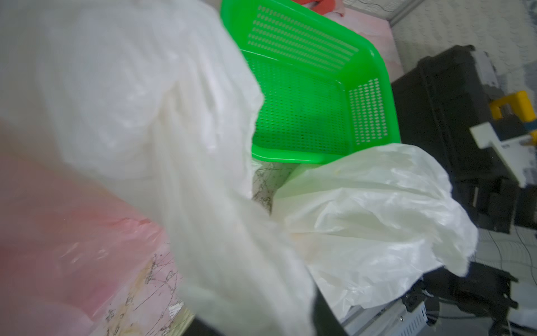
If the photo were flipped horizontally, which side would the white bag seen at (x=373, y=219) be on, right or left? left
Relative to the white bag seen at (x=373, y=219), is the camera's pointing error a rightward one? no
